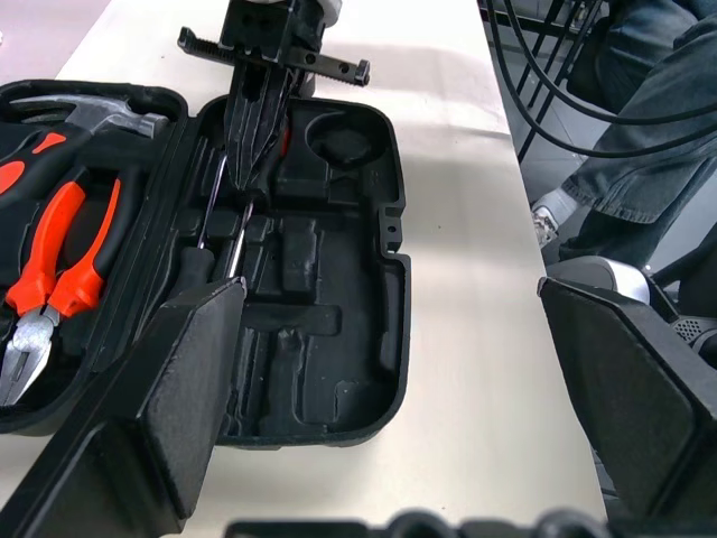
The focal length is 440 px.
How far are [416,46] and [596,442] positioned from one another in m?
0.43

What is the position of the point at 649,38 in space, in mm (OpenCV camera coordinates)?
(627, -504, 940)

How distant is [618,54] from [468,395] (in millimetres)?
1046

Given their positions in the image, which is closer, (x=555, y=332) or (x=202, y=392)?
(x=202, y=392)

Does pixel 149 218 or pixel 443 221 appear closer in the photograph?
pixel 149 218

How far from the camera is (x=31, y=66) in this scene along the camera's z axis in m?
0.35

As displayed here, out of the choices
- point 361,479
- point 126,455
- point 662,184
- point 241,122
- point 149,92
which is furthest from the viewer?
point 662,184

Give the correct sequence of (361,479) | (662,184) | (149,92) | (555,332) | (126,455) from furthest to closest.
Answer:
(662,184), (149,92), (361,479), (555,332), (126,455)

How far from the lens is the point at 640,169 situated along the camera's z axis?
0.87 m

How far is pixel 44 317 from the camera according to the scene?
21.2 cm

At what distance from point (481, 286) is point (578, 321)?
0.20 meters

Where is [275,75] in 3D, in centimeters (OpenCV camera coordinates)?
(-4.7, -11.2, 25.1)

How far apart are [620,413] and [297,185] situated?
0.24 m

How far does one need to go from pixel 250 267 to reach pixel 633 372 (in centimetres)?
20.6

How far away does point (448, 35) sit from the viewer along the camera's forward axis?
0.45m

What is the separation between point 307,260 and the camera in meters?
0.25

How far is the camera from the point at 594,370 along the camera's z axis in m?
0.08

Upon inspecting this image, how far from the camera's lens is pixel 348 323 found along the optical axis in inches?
9.34

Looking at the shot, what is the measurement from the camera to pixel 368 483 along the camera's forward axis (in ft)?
0.68

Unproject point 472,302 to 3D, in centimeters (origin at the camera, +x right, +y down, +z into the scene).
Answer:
(6.9, 1.8, 27.1)

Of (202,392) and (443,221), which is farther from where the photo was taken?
(443,221)

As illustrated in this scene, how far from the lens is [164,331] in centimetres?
7.0

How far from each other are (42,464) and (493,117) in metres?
0.40
